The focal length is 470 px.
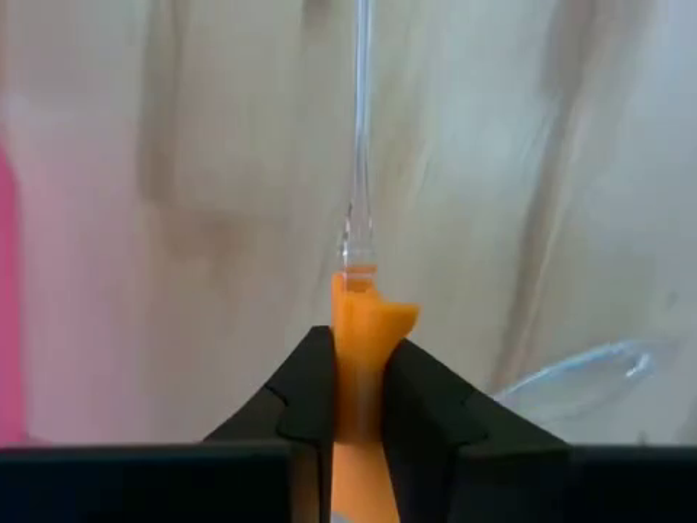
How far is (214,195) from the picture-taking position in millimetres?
139

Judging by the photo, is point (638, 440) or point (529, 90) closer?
point (529, 90)

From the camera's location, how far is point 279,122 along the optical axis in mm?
133

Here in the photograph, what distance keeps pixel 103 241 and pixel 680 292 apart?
171mm

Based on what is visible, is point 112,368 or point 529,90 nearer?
point 529,90

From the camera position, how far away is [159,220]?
14.1cm

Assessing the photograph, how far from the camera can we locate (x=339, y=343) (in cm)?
9.6

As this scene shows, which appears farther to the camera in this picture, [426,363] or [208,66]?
[208,66]

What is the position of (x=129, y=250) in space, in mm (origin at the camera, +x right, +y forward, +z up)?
(-70, 144, 3)

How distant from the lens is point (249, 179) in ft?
0.450

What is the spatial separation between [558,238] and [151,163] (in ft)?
0.394

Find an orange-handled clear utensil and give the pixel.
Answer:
(355,314)

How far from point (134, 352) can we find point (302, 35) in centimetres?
11.2

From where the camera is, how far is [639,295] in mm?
138

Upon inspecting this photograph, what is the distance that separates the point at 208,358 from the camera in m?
0.151

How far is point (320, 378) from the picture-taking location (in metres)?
0.078

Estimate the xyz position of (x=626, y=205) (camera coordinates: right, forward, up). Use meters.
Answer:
(0.075, 0.133, 0.015)

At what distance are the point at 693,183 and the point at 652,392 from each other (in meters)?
0.061
